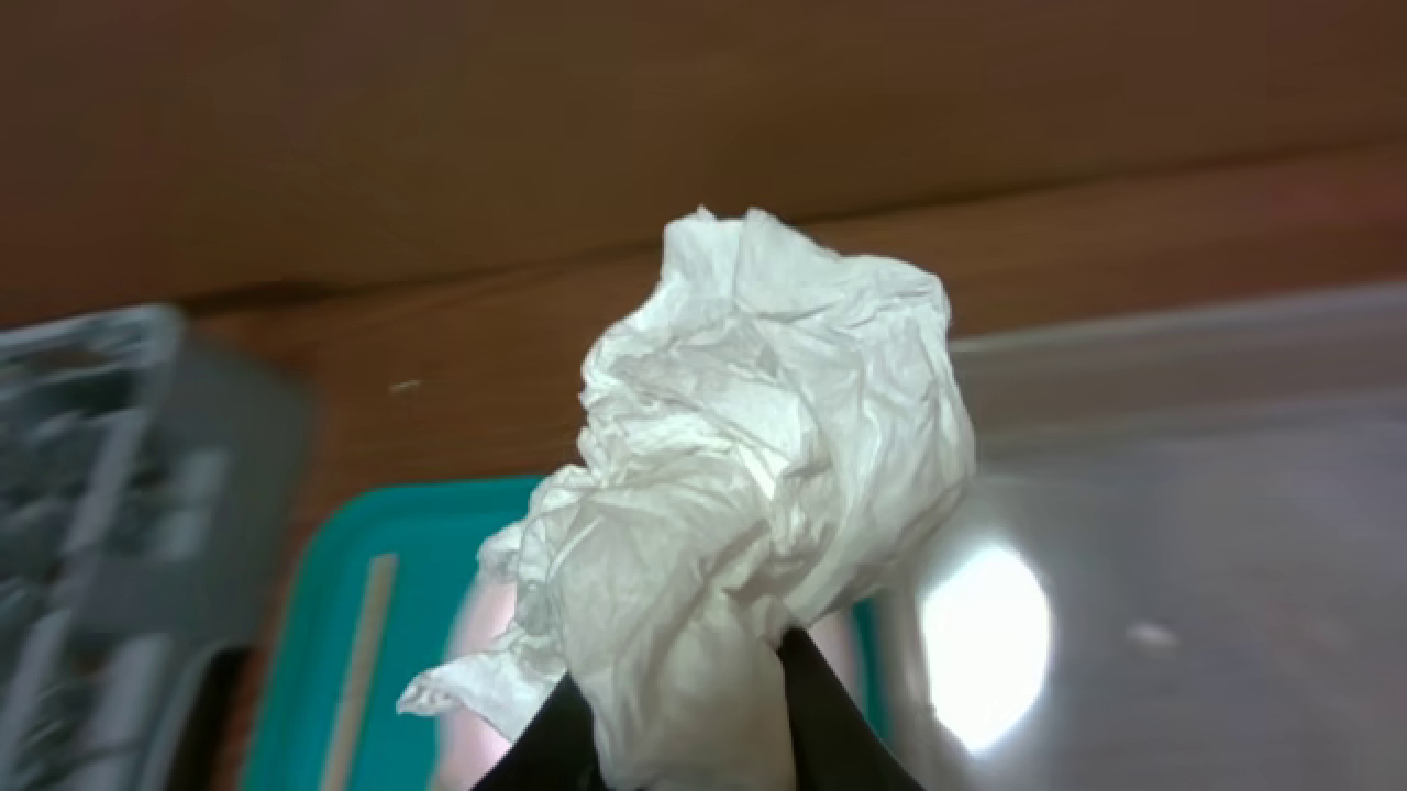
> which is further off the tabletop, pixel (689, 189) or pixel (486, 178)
pixel (486, 178)
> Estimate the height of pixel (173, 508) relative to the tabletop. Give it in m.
approximately 0.063 metres
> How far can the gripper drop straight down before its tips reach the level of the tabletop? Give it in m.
approximately 0.237 metres
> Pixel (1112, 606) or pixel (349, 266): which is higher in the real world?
pixel (349, 266)
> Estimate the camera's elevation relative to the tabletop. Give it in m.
approximately 0.333 metres
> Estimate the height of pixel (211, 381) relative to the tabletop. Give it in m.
approximately 0.067 metres
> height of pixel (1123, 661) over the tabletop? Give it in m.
approximately 0.000 metres
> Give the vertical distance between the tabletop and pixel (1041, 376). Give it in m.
approximately 0.054 metres
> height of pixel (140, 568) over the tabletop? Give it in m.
approximately 0.071 metres
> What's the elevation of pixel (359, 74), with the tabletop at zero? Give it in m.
approximately 0.159 metres
